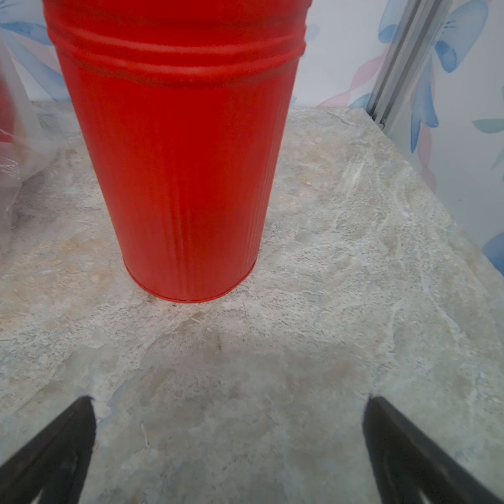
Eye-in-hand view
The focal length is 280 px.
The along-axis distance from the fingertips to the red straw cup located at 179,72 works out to 0.044 m.
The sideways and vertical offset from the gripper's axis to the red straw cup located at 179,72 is 0.019 m to the left and 0.096 m up.
